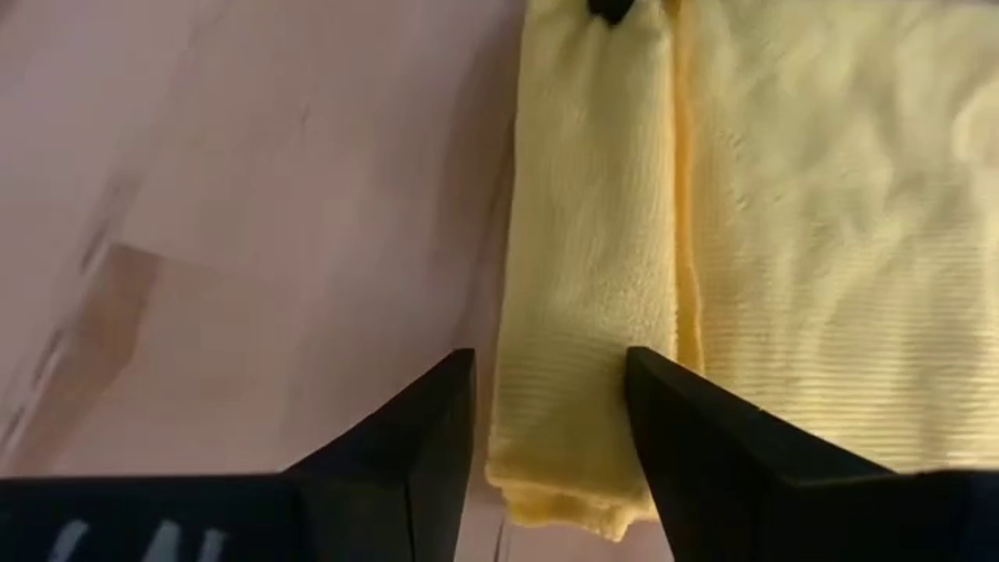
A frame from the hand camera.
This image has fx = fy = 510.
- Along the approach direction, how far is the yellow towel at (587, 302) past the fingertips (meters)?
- 0.006 meters ahead.
